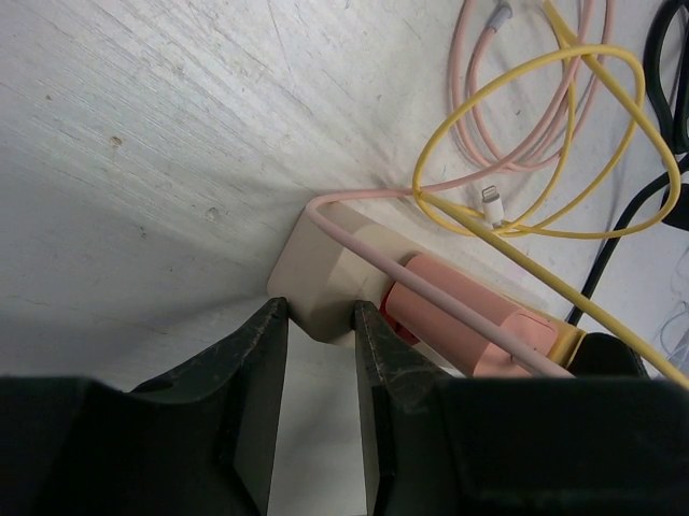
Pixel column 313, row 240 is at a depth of 146 mm.
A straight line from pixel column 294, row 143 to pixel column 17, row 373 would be 108 mm long.
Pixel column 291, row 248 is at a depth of 152 mm.
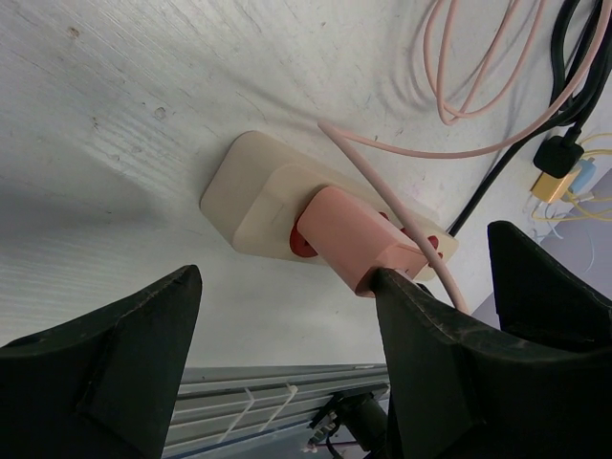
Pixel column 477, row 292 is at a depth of 655 mm.
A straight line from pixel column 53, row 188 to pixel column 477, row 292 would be 672 mm long.
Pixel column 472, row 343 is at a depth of 73 mm.
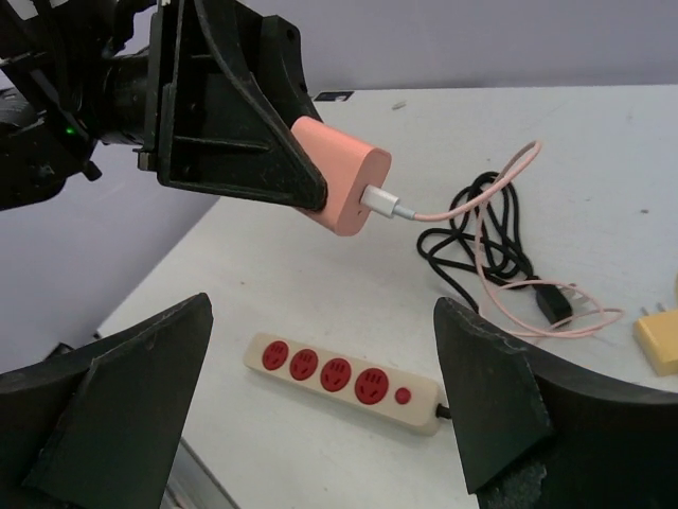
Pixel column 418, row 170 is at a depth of 636 mm.
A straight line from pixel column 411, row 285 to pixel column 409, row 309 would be 34 mm long.
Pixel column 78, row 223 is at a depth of 736 mm.
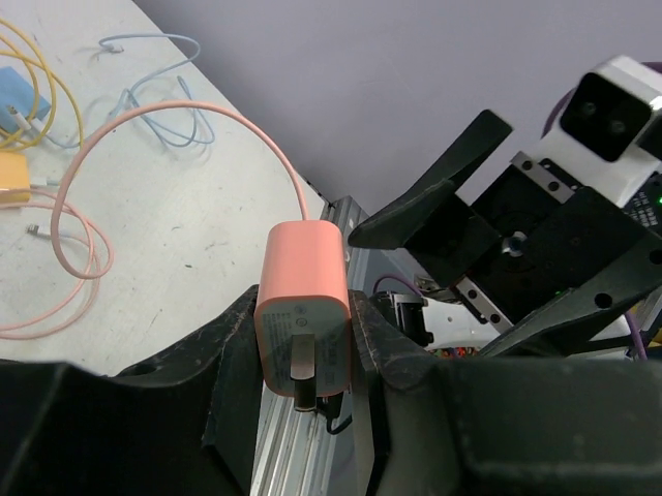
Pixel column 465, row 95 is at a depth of 581 mm.
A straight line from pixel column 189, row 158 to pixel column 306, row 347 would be 450 mm long.
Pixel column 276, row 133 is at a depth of 676 mm.
